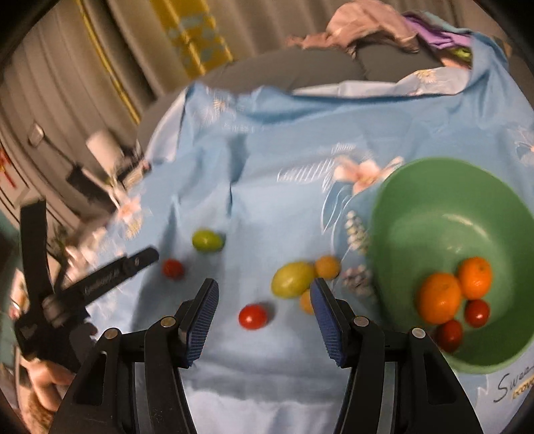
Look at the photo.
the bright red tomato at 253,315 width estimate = 28 mm
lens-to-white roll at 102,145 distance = 811 mm
